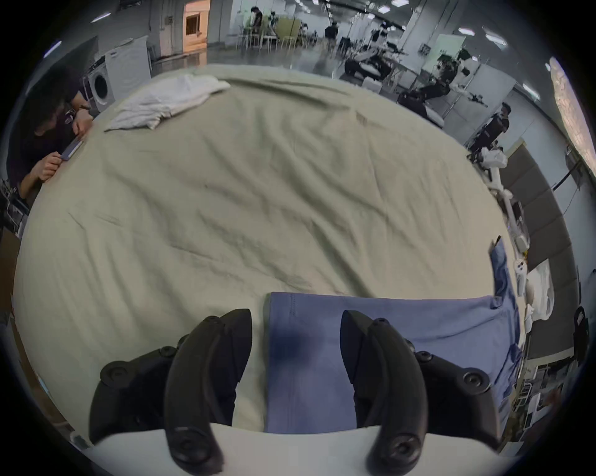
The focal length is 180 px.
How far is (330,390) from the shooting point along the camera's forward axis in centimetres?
10.5

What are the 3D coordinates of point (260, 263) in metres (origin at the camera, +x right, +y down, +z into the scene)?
(-0.031, 0.021, 0.141)

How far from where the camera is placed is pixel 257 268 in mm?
139

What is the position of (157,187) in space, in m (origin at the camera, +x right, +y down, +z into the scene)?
(-0.159, -0.058, 0.150)

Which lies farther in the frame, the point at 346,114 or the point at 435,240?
the point at 346,114

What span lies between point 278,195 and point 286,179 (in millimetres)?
25

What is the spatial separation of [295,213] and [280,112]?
21.2 centimetres

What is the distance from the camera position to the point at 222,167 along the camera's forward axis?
0.578 ft

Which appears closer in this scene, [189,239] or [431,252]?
[189,239]

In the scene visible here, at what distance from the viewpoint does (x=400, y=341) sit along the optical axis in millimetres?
64

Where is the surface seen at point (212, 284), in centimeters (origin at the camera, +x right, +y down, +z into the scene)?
(-6.9, 3.7, 12.6)

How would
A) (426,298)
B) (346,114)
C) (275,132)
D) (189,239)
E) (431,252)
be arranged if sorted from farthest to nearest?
(346,114) → (275,132) → (431,252) → (426,298) → (189,239)

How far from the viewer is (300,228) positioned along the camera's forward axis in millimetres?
162

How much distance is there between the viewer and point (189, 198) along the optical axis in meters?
0.15

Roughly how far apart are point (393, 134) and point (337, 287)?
368 mm

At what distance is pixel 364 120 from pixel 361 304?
1.165 ft

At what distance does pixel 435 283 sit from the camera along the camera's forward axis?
0.555 ft

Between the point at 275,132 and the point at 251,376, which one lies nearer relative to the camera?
the point at 251,376

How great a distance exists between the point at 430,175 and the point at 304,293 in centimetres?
33.7

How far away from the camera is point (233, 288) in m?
0.13

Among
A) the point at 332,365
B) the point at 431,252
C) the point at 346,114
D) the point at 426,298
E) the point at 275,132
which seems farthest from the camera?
the point at 346,114

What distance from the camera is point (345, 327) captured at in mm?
104

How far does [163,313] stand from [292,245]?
127 millimetres
